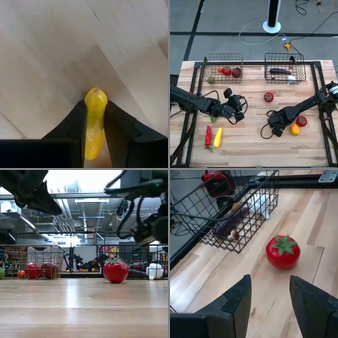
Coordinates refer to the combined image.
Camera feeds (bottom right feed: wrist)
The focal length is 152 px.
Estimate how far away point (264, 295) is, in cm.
29.9
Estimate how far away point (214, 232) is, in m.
0.434
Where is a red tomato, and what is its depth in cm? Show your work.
Location: (283, 252)
Edge pixels: (266, 252), (300, 252)
Span in pixels = 300 - 266 = 34 px
True span ≈ 6.6 cm
Distance from the camera = focal length · true span / span in pixels = 152 · 6.6 / 34 = 29.5 cm
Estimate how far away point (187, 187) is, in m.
3.398
